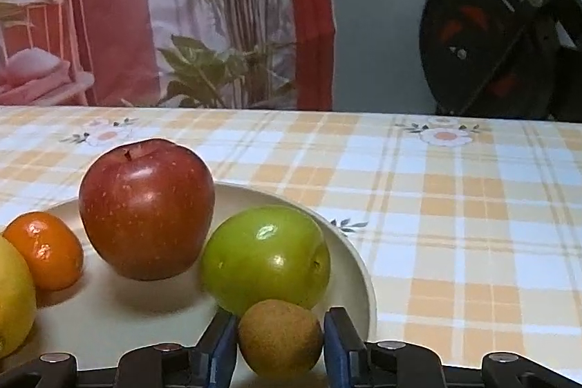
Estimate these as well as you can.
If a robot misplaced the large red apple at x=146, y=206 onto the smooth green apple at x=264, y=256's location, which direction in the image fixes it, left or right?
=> left
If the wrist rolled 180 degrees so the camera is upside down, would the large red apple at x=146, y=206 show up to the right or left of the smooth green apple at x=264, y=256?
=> right
